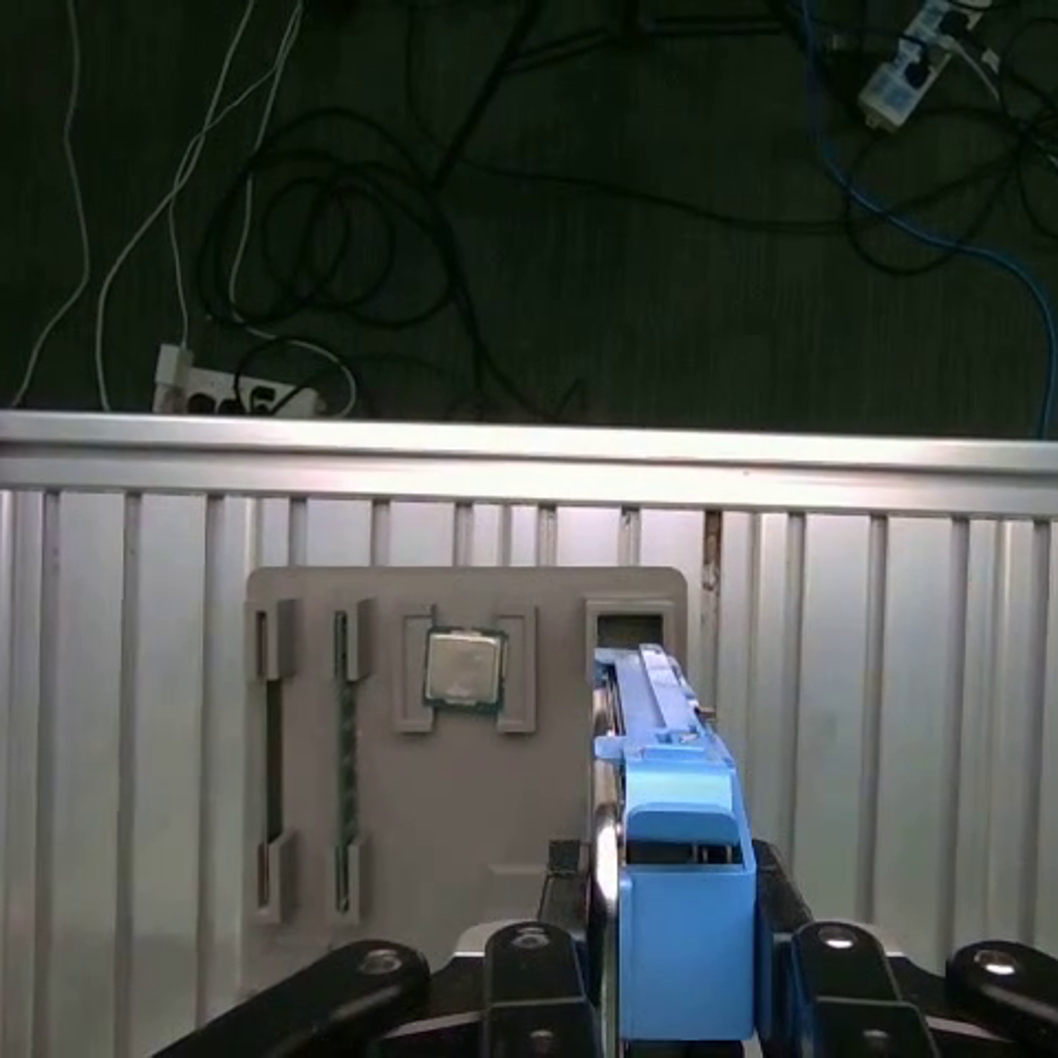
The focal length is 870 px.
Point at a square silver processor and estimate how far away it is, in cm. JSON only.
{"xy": [461, 660], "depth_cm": 39.9}
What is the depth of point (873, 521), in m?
0.423
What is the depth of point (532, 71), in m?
1.253
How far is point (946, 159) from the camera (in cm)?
125.5
